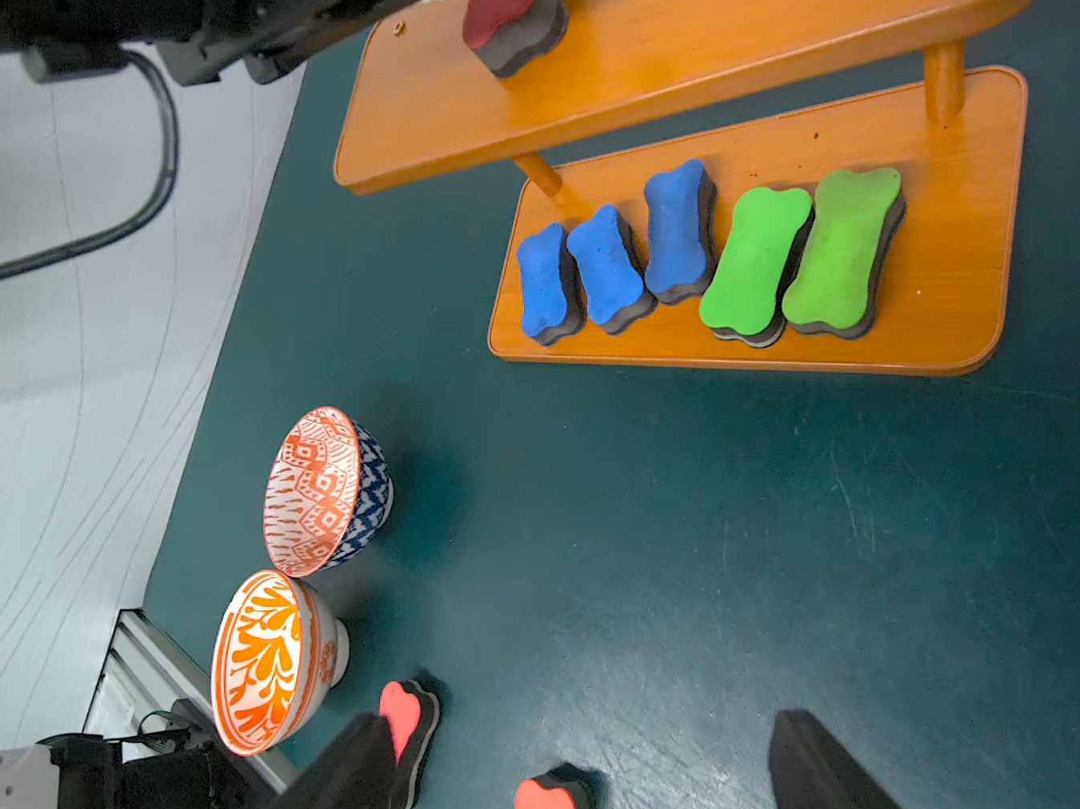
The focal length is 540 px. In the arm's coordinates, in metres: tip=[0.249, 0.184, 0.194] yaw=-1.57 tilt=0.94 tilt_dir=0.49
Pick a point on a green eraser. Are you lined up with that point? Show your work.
Green eraser: pixel (831, 294)
Where the gripper would land, going straight down: (797, 694)
Offset right in the image ≈ 0.041 m
Offset up in the image ≈ 0.161 m
Image right, in the arm's axes = (cos(yaw), sin(yaw)) = (cos(-1.57), sin(-1.57)) = (0.001, -1.000)
Image up, in the arm's axes = (-sin(yaw), cos(yaw)) = (1.000, 0.001)
Move = offset right × image right + offset up × image up = 0.041 × (0.001, -1.000) + 0.161 × (1.000, 0.001) = (0.161, -0.041) m
New position = tip + move = (0.249, 0.184) + (0.161, -0.041) = (0.410, 0.143) m
Length of the move = √(0.161² + (-0.041)²) = 0.166 m
Lined up (within 0.02 m)? 0.166 ≥ 0.02, so no
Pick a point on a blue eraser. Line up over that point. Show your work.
Blue eraser: pixel (623, 301)
Where the gripper would land, going straight down: (797, 694)
Offset right in the image ≈ -0.064 m
Offset up in the image ≈ 0.194 m
Image right, in the arm's axes = (cos(yaw), sin(yaw)) = (cos(-1.57), sin(-1.57)) = (0.001, -1.000)
Image up, in the arm's axes = (-sin(yaw), cos(yaw)) = (1.000, 0.001)
Move = offset right × image right + offset up × image up = -0.064 × (0.001, -1.000) + 0.194 × (1.000, 0.001) = (0.194, 0.064) m
New position = tip + move = (0.249, 0.184) + (0.194, 0.064) = (0.443, 0.248) m
Length of the move = √(0.194² + 0.064²) = 0.204 m
Lined up already (within 0.02 m)? 0.204 ≥ 0.02, so no
